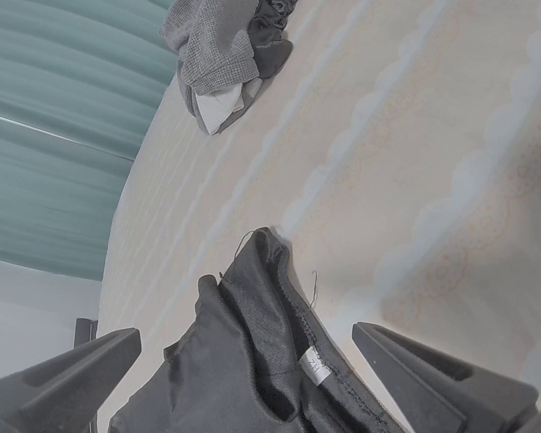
The scene depth at point (240, 1) is 21.0 cm.
The z-distance from the camera to point (171, 288) is 30.0 cm.
From the lens, point (393, 130) is about 12.4 cm away.
The camera sees point (100, 394) at a depth of 5.2 cm.
Along the camera's viewing axis, point (79, 258) is 184.0 cm out.
The photo places point (382, 207) at a depth of 12.0 cm.
From where the picture was taken, point (141, 102) is about 122.7 cm away.
